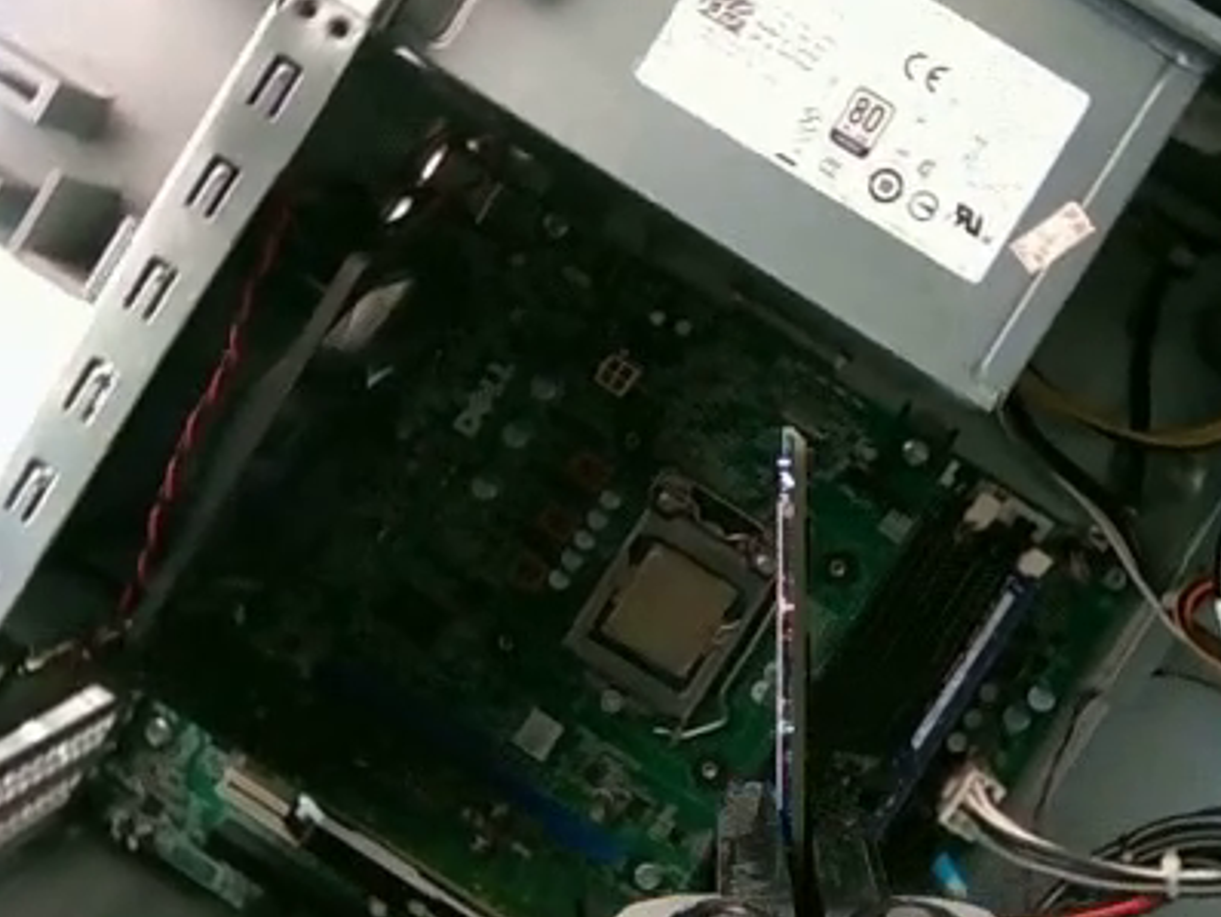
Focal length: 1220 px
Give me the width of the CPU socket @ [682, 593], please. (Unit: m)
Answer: ~0.047 metres
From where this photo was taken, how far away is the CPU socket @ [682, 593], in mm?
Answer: ~374 millimetres
